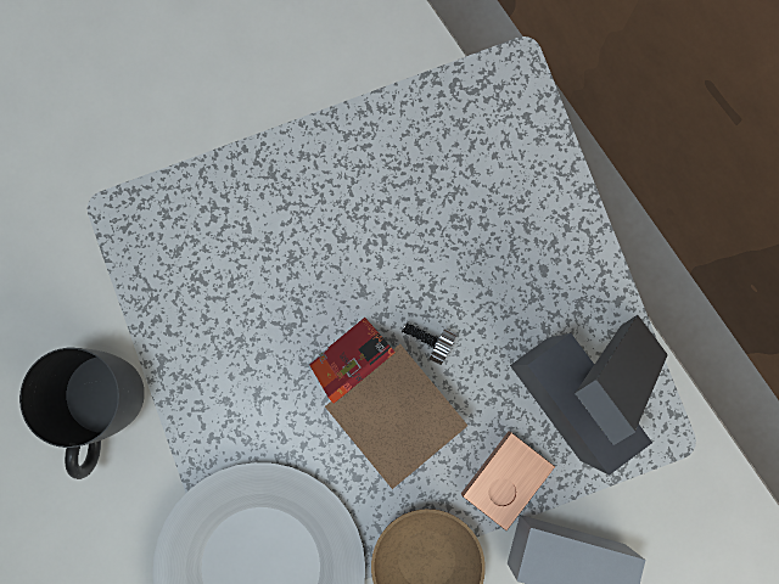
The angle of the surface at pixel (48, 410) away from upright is 3°.
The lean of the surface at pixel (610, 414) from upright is 63°.
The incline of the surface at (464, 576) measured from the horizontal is 44°.
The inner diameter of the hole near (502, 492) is 0.9 inches.
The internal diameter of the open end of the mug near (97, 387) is 2.8 inches.
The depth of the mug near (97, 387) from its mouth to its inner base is 3.3 inches.
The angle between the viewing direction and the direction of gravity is 5°.
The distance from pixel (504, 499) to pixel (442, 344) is 5.4 inches.
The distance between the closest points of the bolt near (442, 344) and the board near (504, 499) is 3.1 inches.
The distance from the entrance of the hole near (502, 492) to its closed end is 0.2 inches.
